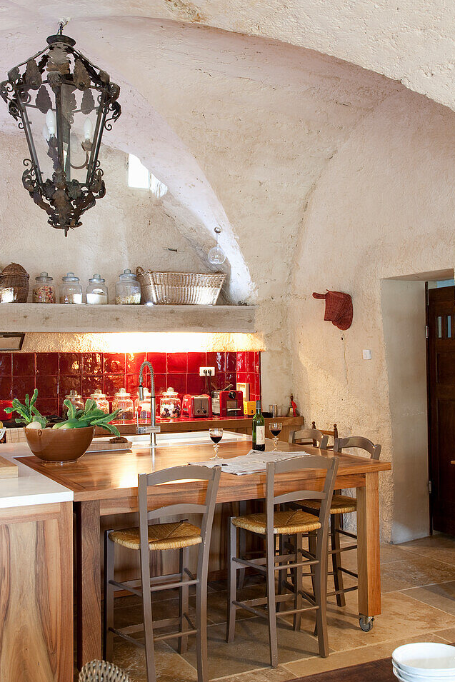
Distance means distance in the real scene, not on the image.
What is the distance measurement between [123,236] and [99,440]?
2641 millimetres

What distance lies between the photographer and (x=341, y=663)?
3217 mm

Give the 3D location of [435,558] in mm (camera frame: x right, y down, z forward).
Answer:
(1580, 1656, 4966)

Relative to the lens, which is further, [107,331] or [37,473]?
[107,331]

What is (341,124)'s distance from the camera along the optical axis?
5.51 meters

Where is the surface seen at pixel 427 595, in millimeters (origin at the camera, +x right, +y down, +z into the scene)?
(1277, 1624, 4173)

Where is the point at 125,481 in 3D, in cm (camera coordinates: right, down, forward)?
(-49, 68, 314)

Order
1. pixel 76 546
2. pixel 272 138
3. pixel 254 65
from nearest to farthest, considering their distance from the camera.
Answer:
pixel 76 546, pixel 254 65, pixel 272 138

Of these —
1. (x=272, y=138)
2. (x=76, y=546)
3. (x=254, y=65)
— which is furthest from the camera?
(x=272, y=138)

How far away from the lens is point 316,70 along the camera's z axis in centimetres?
470

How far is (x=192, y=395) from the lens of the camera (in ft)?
21.9

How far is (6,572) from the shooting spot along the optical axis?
2751mm

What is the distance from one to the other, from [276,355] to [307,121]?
2349 millimetres

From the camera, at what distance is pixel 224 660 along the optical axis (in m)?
3.30

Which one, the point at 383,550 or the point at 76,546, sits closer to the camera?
the point at 76,546

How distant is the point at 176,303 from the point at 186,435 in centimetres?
191

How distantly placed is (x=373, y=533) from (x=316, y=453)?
584 mm

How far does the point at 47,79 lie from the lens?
2.74 m

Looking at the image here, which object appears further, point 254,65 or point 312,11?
point 254,65

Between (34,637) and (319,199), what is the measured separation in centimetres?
450

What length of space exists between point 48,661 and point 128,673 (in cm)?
49

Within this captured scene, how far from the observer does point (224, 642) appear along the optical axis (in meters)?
3.52

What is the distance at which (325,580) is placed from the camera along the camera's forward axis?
3408 mm
